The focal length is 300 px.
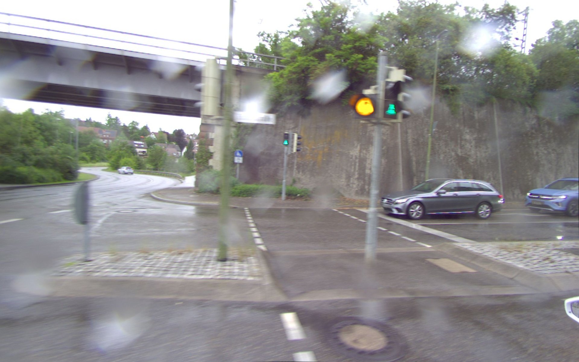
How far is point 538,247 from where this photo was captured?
5.79m

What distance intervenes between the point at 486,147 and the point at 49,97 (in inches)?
1169

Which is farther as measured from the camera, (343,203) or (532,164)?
(532,164)

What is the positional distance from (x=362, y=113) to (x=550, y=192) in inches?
512

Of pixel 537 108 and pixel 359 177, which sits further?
pixel 537 108

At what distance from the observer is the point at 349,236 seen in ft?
24.0

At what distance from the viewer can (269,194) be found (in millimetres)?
15438

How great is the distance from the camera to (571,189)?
12656 mm

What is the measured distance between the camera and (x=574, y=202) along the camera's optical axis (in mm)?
12567

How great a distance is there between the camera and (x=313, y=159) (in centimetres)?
1654

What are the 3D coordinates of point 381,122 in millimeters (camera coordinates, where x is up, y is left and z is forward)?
(934, -1430, 4736)

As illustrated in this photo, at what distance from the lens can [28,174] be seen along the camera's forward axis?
26048 millimetres

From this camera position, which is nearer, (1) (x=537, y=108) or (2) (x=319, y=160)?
(2) (x=319, y=160)

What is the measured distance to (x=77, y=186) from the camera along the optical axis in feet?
13.4

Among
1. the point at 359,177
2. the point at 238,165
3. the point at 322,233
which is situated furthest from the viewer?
the point at 238,165

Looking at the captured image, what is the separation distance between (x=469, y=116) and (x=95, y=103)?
2700 centimetres

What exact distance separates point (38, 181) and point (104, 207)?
23226mm

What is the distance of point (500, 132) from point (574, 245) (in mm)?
12744

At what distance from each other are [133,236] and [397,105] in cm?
614

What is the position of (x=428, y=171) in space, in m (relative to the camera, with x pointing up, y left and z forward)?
(0.56, -7.04, 15.34)

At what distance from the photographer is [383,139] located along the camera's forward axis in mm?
15340

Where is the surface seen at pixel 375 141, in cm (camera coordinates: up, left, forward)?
(64, -132, 471)

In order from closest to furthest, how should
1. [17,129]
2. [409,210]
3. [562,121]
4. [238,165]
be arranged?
[409,210] → [238,165] → [562,121] → [17,129]
